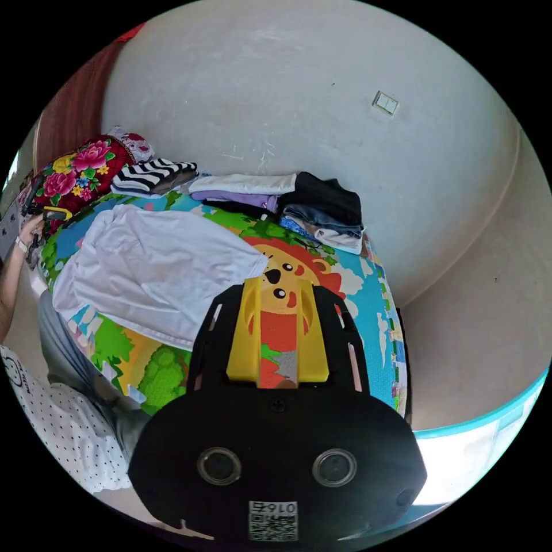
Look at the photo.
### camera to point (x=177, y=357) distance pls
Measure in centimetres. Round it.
26 cm

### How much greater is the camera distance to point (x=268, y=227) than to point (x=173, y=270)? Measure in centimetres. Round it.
25 cm

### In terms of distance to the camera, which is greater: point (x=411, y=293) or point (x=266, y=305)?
point (x=411, y=293)

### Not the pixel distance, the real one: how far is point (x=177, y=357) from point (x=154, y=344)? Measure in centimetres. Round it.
6 cm

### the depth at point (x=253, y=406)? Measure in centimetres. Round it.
4 cm

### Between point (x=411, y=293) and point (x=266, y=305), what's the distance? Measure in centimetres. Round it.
160 cm

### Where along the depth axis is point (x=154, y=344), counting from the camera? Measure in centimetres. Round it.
26 cm

